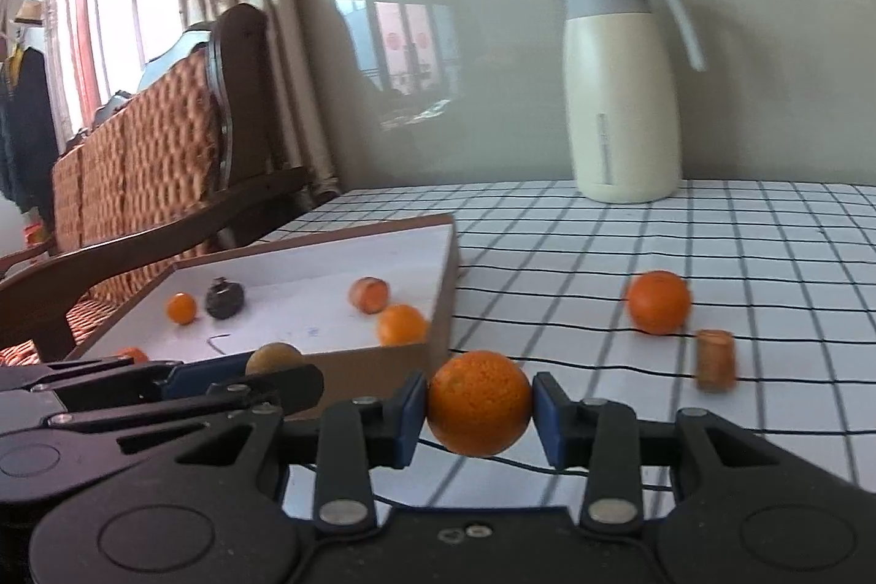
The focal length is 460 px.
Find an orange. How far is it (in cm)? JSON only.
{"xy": [659, 298], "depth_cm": 25.7}
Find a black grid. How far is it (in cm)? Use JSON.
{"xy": [846, 295], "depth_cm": 25.8}
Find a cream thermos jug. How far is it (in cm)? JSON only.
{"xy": [621, 107], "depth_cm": 45.4}
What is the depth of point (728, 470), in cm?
6.2
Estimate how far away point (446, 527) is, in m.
0.06
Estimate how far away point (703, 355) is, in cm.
20.7
